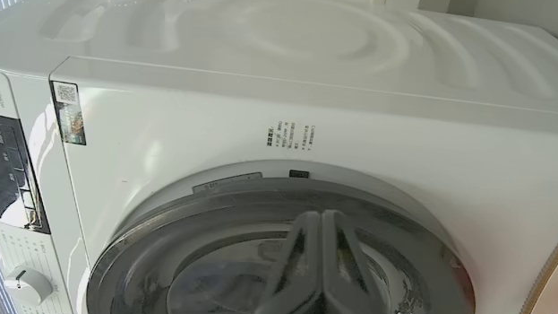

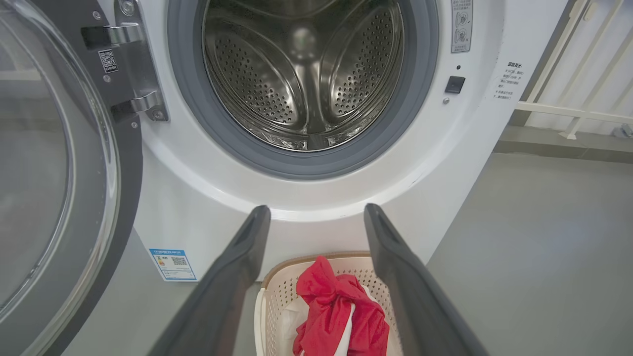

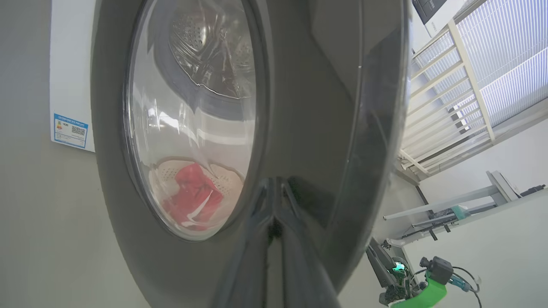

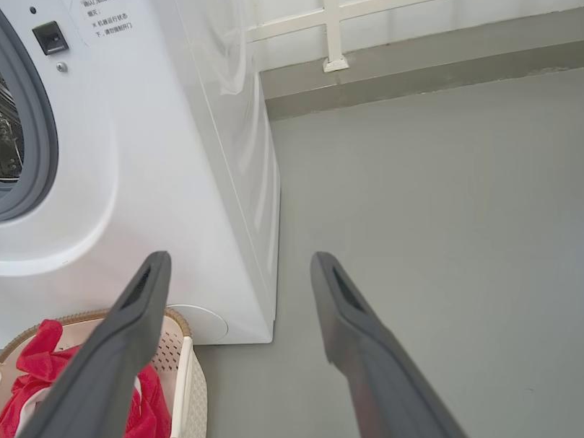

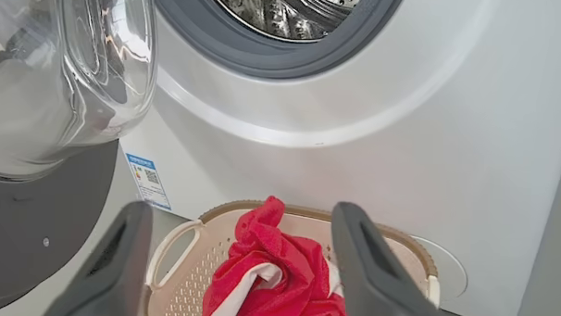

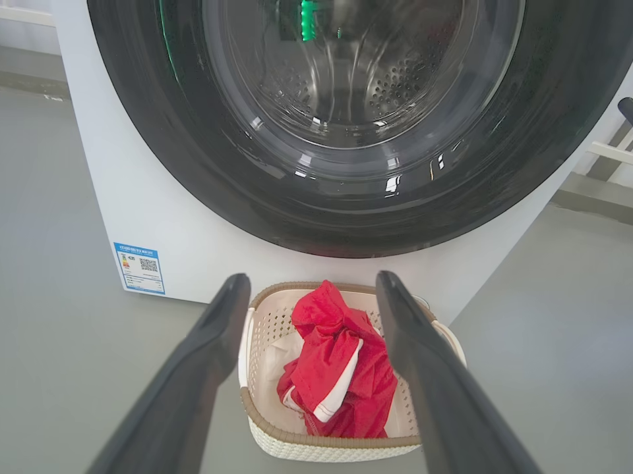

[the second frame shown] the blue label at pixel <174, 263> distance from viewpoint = 47.8 cm.
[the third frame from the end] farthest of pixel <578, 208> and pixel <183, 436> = Pixel <578, 208>.
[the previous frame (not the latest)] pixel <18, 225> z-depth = 30.1 cm.
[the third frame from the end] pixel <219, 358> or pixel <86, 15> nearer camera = Pixel <86, 15>.
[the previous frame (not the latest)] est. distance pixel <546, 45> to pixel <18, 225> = 39.5 cm.
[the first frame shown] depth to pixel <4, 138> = 47.4 cm.
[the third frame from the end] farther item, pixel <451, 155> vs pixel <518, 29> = Pixel <518, 29>.
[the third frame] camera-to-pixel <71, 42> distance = 32.4 cm.
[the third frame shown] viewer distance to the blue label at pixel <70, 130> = 44.3 cm.
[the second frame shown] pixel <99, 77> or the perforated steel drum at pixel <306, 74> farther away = The perforated steel drum at pixel <306, 74>.
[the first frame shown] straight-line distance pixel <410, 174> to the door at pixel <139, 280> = 32.4 cm.
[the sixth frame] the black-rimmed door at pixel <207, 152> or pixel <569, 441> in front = The black-rimmed door at pixel <207, 152>.
